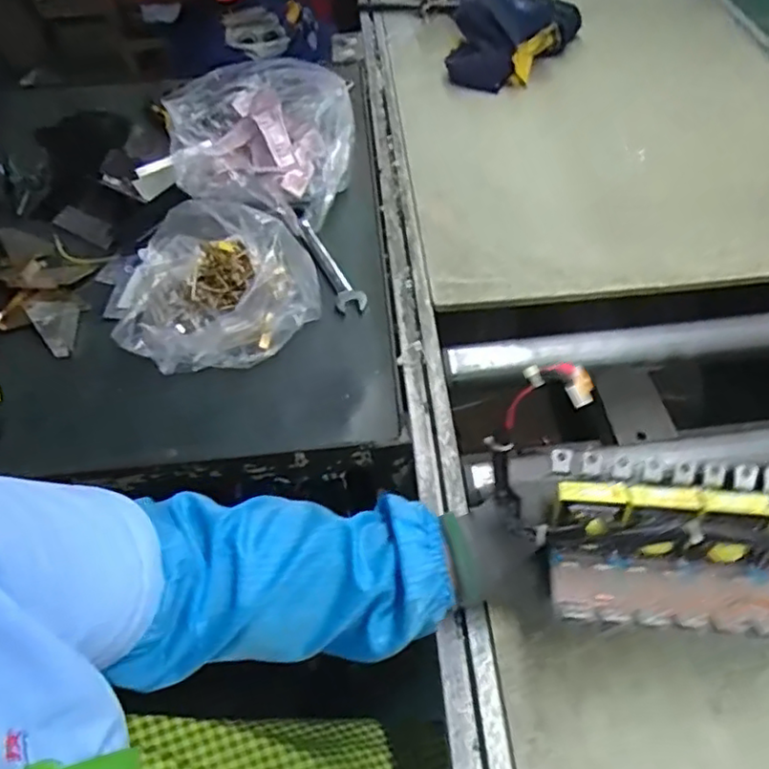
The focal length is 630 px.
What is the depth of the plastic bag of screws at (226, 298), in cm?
66.1
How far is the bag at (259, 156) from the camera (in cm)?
79.6
